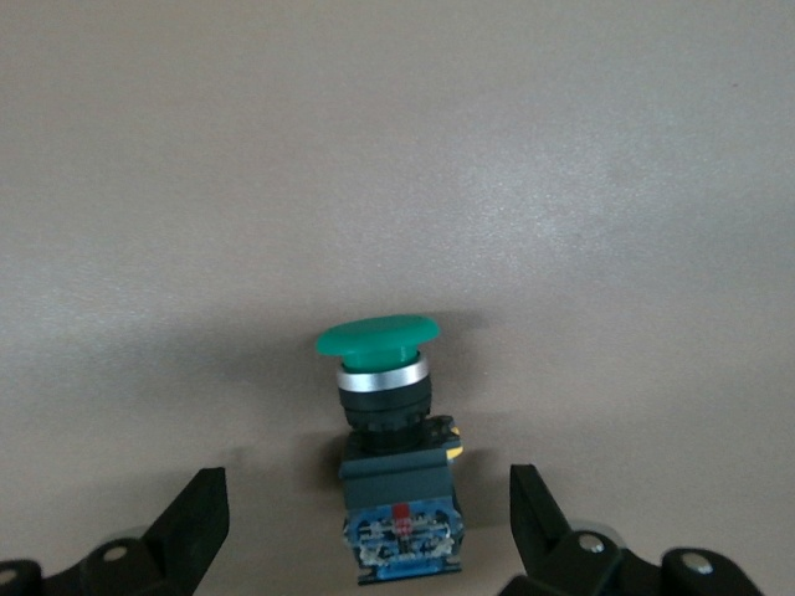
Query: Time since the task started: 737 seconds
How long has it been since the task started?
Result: 737 seconds
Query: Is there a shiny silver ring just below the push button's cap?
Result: Yes, there is.
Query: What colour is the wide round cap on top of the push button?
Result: Green
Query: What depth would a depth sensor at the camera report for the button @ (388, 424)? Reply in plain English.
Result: I'd say 13.9cm.
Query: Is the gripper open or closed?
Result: The gripper is open.
